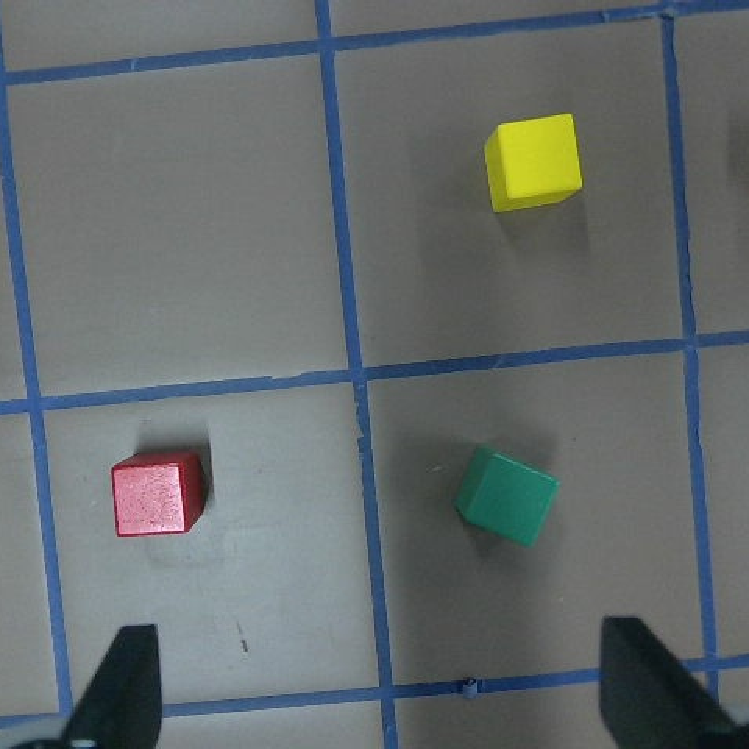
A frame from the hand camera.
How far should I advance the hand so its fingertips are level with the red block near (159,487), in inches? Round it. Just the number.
12
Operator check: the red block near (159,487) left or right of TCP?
left
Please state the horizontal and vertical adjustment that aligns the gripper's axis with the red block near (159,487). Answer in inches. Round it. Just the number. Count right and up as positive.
-5, -2
